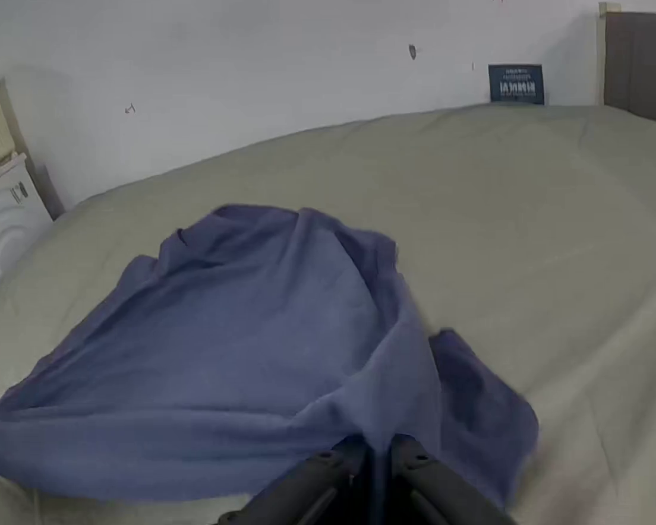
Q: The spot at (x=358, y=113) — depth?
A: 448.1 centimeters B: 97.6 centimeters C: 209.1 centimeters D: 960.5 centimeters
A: B
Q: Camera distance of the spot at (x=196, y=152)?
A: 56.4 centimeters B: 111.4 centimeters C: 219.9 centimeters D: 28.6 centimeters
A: B
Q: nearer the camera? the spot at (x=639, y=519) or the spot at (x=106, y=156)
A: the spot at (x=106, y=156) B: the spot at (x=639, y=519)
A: B
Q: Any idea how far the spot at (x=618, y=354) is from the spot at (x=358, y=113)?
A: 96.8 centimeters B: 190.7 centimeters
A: A
